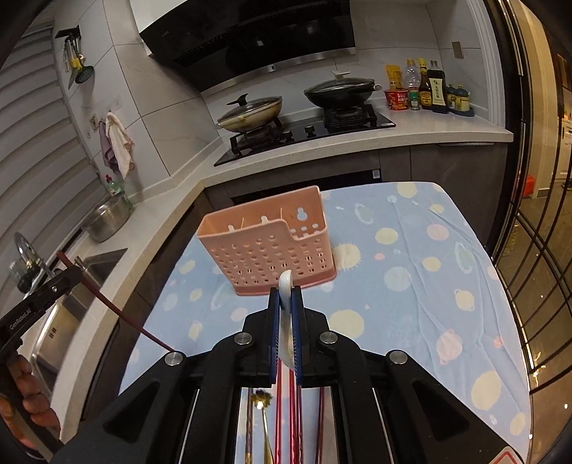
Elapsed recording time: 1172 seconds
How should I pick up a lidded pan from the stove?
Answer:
Hold it level by its side handles, in case it is hot, so the lid doesn't slide off.
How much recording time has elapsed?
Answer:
1172 seconds
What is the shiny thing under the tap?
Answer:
A metal sink
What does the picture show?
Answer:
A kitchen with a spotted table holding a pink container and some utensils, with a black gripper in front and a stove, sink and counter behind.
Is the blue spotted cloth seen at 411,271 further away from the camera than the gold spoon seen at 262,405?
Answer:
yes
